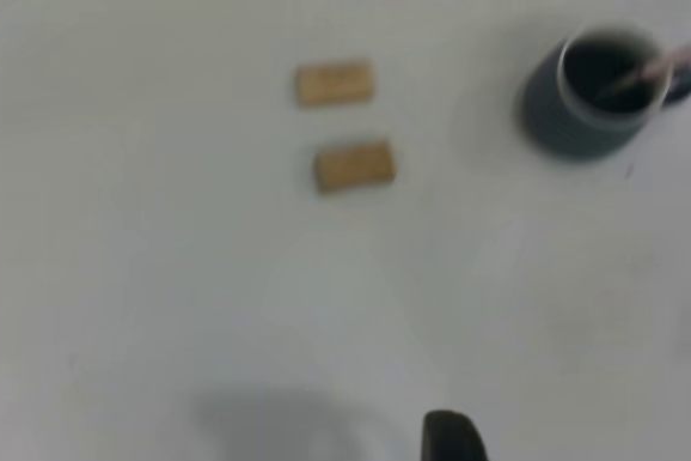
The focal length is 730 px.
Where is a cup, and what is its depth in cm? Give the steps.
Position in the image: (578, 122)
Endpoints: (554, 50), (636, 132)
Size in the image = √((636 − 554)² + (132 − 50)²) = 116 px
Physical size ≈ 8.5 cm
Depth = focal length × physical size ÷ size in the image = 730 × 8.5 ÷ 116 = 53.5 cm
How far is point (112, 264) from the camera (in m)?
0.602
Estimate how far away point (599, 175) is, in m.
0.605
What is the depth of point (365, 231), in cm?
60.2
